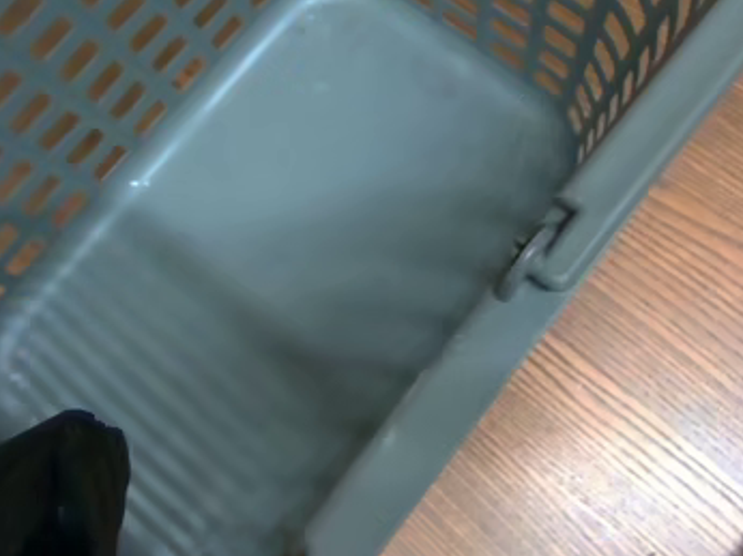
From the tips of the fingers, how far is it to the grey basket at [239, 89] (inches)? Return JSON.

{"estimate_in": 16}

